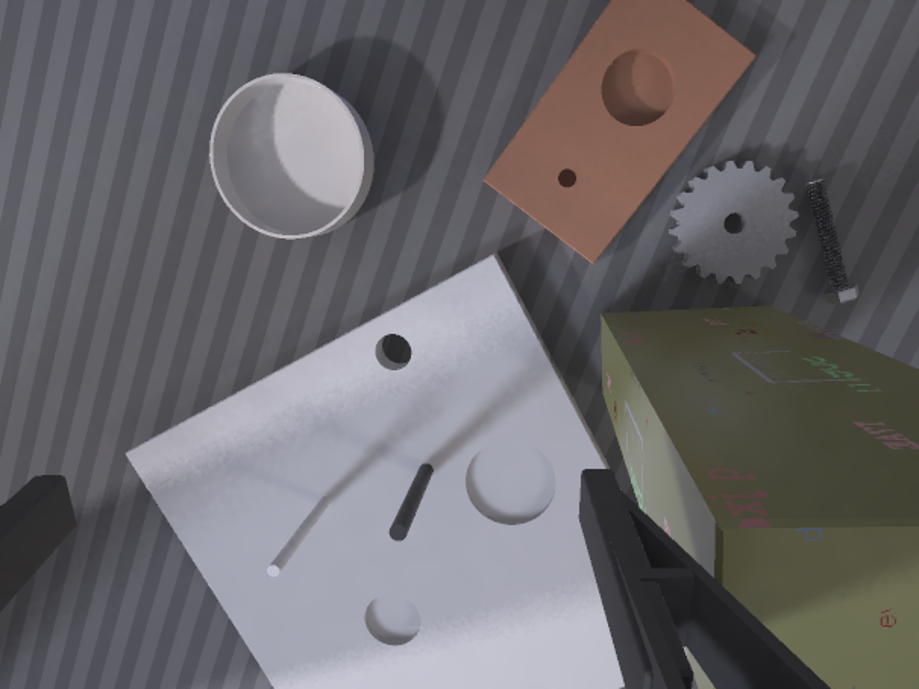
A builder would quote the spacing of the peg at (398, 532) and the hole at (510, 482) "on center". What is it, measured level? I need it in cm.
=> 3.2 cm.
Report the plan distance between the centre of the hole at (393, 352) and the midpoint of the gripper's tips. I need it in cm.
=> 2.1 cm.
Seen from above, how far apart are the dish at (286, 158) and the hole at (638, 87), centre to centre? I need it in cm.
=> 12.0 cm.
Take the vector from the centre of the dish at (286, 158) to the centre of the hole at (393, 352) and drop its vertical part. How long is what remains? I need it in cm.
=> 7.6 cm.
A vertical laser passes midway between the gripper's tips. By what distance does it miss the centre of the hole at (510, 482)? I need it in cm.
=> 5.9 cm.
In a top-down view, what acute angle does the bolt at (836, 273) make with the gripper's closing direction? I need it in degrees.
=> 72 degrees.
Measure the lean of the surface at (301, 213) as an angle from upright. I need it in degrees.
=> 90 degrees.
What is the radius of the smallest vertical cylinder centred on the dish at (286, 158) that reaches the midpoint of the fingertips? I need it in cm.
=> 8.2 cm.
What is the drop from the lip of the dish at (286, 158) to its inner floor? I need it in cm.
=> 1.1 cm.
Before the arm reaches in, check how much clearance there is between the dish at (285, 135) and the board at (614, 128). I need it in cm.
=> 4.0 cm.
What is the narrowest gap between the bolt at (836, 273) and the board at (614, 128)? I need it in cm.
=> 4.0 cm.
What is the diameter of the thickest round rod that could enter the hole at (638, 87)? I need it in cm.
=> 2.4 cm.
